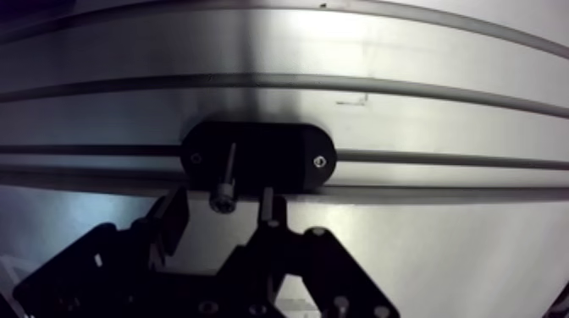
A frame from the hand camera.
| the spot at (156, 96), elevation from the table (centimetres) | 0 |
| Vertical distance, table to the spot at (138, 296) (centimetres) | 14 |
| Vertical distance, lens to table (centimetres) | 20 |
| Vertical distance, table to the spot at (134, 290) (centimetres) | 14 |
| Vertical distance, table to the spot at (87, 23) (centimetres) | 0 |
